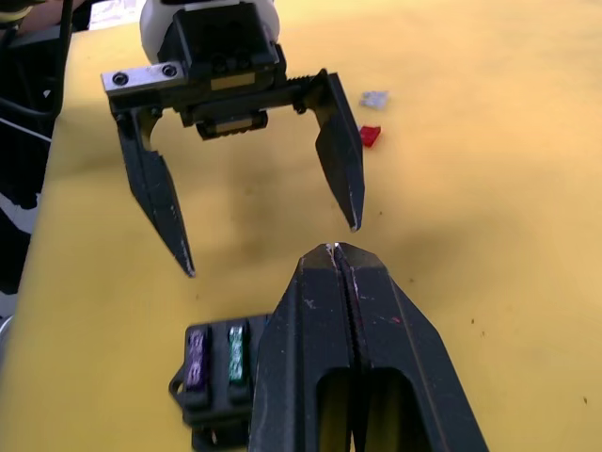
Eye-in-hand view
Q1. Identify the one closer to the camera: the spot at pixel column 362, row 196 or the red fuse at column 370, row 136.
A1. the spot at pixel column 362, row 196

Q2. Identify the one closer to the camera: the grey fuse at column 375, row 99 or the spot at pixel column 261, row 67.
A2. the spot at pixel column 261, row 67

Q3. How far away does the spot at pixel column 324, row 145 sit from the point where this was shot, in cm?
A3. ~18.0 centimeters

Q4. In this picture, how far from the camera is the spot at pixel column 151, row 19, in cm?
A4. ~16.5 centimeters

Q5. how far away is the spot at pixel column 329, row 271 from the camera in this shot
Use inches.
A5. ~3.0 inches

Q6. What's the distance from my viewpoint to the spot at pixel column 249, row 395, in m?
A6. ~0.132 meters

